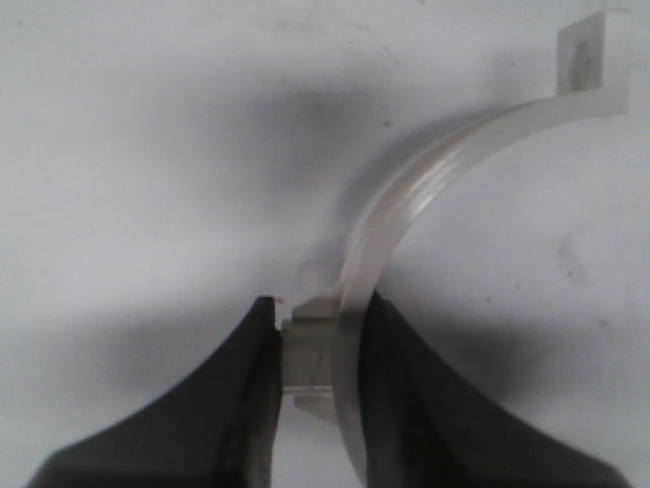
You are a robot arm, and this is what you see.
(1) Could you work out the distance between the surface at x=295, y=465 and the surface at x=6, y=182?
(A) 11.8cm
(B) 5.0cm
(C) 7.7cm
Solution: (A)
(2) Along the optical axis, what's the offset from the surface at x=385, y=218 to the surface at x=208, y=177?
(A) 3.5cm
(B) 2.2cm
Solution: (B)
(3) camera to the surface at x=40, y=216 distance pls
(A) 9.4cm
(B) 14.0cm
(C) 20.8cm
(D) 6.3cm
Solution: (B)
